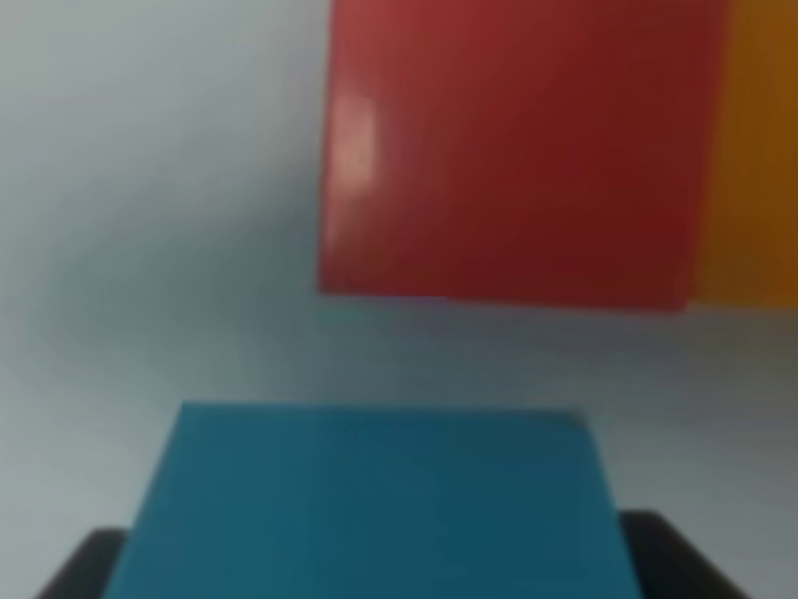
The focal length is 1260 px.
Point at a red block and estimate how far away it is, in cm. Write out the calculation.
Pixel: (525, 67)
Endpoints: (328, 96), (712, 120)
Size in the image = √((712 - 328)² + (120 - 96)²) = 385 px
True size ≈ 4.0 cm
Distance from the camera = focal length · true size / size in the image = 1260 · 4.0 / 385 = 13.1 cm
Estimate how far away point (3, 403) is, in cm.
18.9
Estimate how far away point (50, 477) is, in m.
0.19
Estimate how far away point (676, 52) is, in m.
0.13
